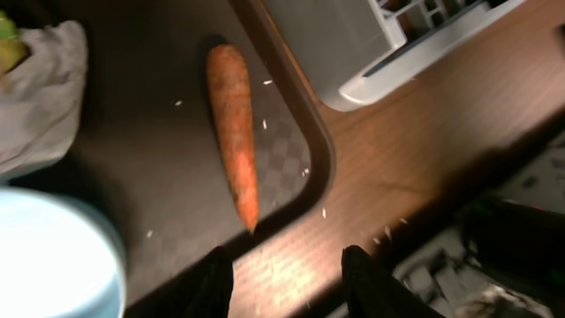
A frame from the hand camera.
Q: To centre the light blue cup in the frame, would a left or right pan of the camera help?
A: left
Q: When the carrot and the light blue cup are slid together sideways, which edge of the light blue cup makes contact, right or left?
A: right
